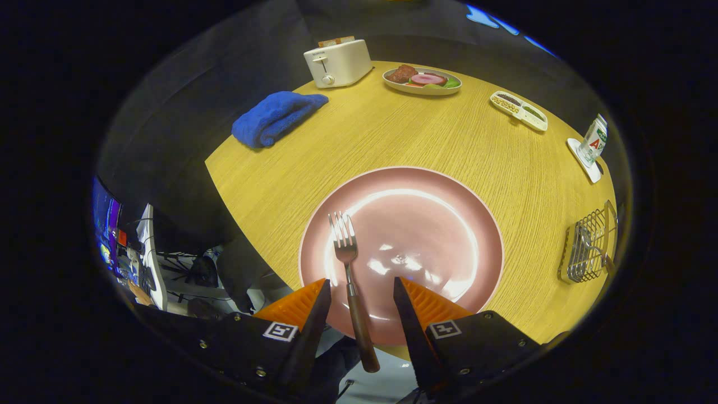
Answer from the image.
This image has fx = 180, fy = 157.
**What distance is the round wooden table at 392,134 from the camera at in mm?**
approximately 254 mm

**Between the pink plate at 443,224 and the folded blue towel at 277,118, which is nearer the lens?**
the pink plate

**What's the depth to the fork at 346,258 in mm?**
approximately 167 mm

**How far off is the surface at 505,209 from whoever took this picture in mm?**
approximately 168 mm

